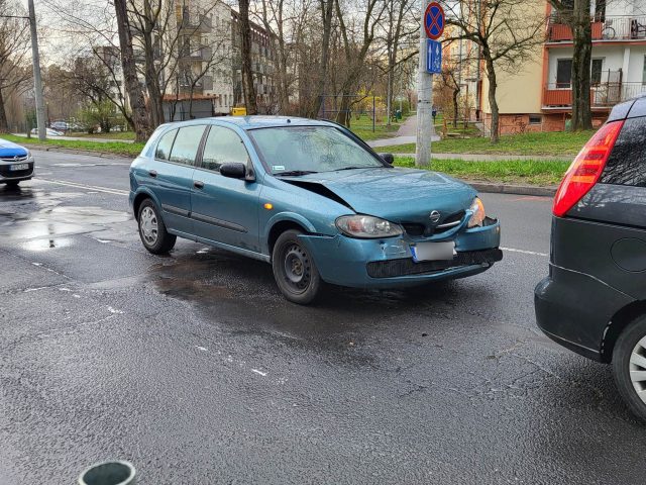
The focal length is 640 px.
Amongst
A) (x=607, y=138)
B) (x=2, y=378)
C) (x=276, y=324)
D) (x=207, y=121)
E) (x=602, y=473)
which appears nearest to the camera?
(x=602, y=473)

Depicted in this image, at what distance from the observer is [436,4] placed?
14469 millimetres

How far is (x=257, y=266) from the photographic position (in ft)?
23.9

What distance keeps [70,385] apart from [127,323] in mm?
1238

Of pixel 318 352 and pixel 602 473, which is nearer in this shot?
pixel 602 473

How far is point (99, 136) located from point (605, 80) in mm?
35454

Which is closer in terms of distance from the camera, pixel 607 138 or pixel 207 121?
pixel 607 138

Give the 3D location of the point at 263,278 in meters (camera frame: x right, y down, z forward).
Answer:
(-0.62, 0.38, 6.73)

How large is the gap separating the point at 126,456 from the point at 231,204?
3.40m

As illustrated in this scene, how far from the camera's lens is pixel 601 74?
1448 inches

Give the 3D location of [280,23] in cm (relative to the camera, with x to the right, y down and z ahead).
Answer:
(-267, -1362, 3984)

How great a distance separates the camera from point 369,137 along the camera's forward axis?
37.2m

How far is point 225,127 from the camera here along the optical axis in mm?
6715

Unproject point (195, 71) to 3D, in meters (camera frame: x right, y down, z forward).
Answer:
(-15.70, -21.04, 78.62)

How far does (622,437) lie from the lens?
3293 millimetres

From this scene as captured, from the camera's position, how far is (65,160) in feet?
81.2

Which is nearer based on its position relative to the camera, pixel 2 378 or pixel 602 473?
pixel 602 473

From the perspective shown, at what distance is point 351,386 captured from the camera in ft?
13.1

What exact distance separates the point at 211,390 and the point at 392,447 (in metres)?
1.27

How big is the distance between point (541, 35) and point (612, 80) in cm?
880

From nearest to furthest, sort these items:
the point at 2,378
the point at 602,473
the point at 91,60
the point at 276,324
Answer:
the point at 602,473 → the point at 2,378 → the point at 276,324 → the point at 91,60

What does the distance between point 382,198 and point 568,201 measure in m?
1.95

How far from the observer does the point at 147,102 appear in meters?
53.5
